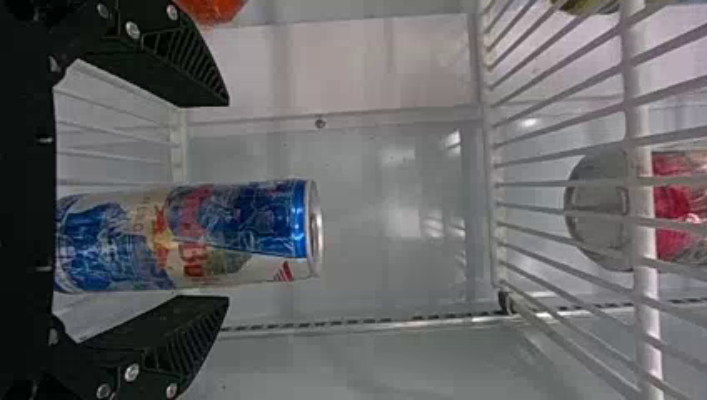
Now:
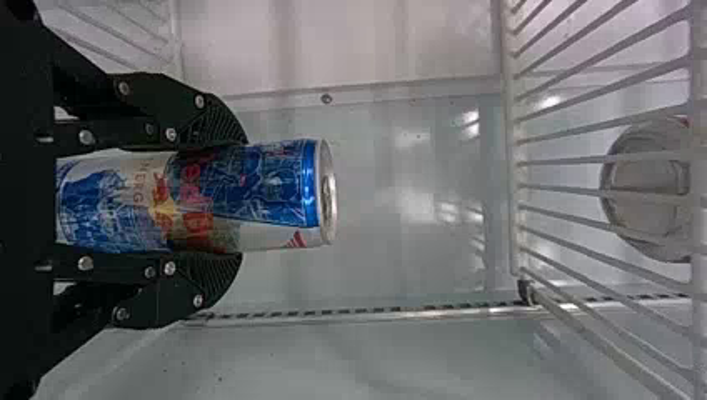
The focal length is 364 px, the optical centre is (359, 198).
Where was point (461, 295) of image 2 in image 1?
[446, 306]
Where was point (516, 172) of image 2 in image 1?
[494, 192]
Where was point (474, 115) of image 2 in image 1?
[456, 139]
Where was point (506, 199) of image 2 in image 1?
[485, 216]
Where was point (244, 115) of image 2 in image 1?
[244, 137]
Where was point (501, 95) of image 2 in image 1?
[479, 122]
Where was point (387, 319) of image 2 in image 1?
[378, 329]
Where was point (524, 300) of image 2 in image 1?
[503, 310]
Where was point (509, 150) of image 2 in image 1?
[487, 172]
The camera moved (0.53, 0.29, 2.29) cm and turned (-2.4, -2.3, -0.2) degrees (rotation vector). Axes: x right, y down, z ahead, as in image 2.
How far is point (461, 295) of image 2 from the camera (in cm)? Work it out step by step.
Match in image 1: (446, 306)
Lens distortion: small
Without the rotation = (446, 306) rotated by (2.4, 2.3, 0.2) degrees = (460, 291)
Disparity in y = 291 - 295 = -4 px, too small to triangulate
Estimated depth ≈ 30.7 cm
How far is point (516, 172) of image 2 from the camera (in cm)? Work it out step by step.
Match in image 1: (494, 192)
Lens distortion: small
Without the rotation = (494, 192) rotated by (2.4, 2.3, 0.2) degrees = (511, 177)
Disparity in x = 511 - 516 = -5 px, too small to triangulate
Estimated depth ≈ 28.6 cm
